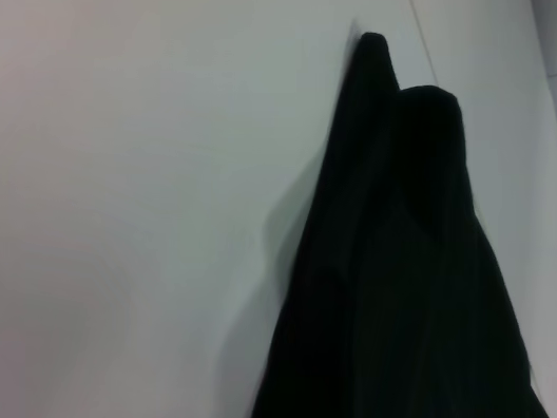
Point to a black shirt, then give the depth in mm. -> (413, 320), 295 mm
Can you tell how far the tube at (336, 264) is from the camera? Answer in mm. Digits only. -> no tube in view
